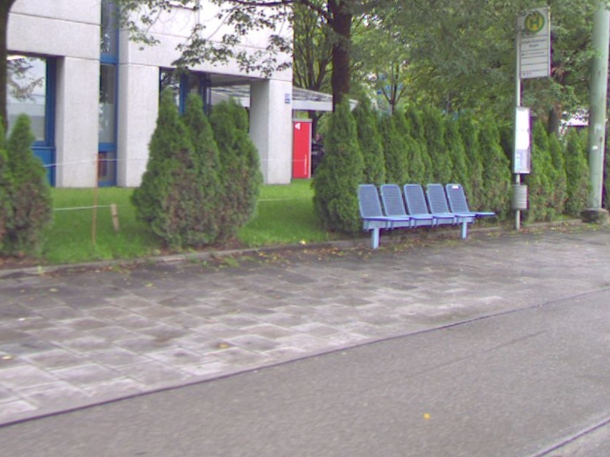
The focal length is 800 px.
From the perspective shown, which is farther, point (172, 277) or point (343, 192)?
point (343, 192)

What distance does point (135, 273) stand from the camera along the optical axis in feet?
24.6

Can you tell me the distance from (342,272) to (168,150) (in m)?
2.18

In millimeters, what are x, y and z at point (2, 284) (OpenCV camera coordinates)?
(-2552, 476, 6494)

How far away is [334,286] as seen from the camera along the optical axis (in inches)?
313

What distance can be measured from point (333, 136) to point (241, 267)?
9.56 feet

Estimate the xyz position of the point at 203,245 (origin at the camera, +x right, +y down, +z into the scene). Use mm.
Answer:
(-1120, 185, 8854)

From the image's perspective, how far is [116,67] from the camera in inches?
723

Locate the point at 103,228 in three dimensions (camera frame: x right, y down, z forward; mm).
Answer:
(-2215, 13, 8622)

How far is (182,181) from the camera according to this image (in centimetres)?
833

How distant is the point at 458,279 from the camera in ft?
28.7

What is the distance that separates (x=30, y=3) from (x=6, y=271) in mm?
10923

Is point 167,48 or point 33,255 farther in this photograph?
point 167,48

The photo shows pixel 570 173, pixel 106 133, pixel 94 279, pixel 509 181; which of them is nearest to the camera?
pixel 94 279

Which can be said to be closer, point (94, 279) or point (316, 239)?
point (94, 279)

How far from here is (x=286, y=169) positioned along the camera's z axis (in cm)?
2267

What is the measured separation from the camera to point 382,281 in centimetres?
832

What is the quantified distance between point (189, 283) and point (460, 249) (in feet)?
15.3

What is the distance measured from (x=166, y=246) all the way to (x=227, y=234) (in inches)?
31.4

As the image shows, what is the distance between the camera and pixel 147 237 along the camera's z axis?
8.47 m

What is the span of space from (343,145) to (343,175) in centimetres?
36

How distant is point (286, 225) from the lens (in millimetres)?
10387

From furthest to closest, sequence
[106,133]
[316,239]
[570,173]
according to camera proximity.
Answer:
[106,133] → [570,173] → [316,239]
